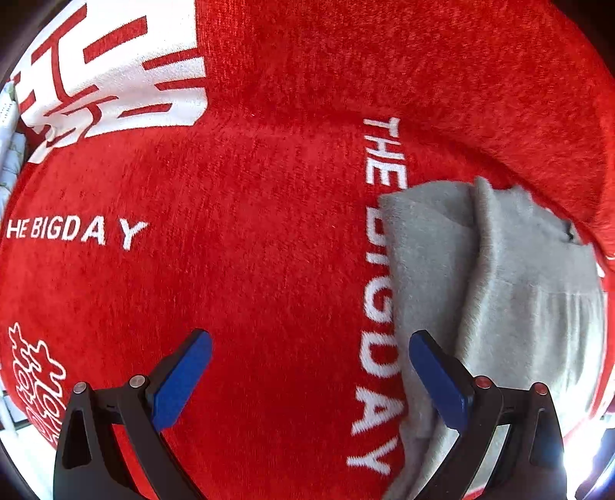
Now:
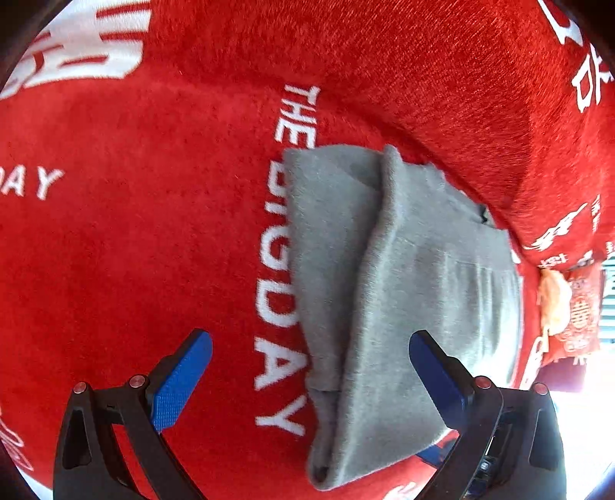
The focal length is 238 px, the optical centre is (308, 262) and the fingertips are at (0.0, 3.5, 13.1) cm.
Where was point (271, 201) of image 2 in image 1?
[372, 251]
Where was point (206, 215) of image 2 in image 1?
[306, 268]
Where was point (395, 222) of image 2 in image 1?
[493, 266]
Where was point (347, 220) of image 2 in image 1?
[447, 268]
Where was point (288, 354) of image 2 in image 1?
[386, 402]
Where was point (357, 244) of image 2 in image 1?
[457, 293]
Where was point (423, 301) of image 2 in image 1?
[516, 343]
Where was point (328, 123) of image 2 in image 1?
[416, 157]
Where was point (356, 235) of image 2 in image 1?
[456, 284]
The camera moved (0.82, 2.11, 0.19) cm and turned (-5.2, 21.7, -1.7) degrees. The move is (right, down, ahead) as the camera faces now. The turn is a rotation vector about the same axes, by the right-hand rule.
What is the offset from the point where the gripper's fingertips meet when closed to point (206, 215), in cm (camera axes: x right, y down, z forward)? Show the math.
In image 1: (306, 268)
Lens distortion: too large to triangulate
Depth by eye ≈ 14.6 cm
Right of the camera ≈ -6.8 cm
Down from the camera ≈ -3.1 cm
Offset = (right, down, depth) - fingertips = (-6.8, -3.1, 14.6) - (0.0, 3.5, 13.1) = (-6.8, -6.6, 1.5) cm
Between the fingers? no
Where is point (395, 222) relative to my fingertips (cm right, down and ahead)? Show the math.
In image 1: (493, 266)
Lens distortion: too large to triangulate
Depth by eye ≈ 17.8 cm
Right of the camera ≈ 6.9 cm
Down from the camera ≈ -3.1 cm
Offset = (right, down, depth) - fingertips = (6.9, -3.1, 17.8) - (0.0, 3.5, 13.1) = (6.9, -6.6, 4.7) cm
Between the fingers? no
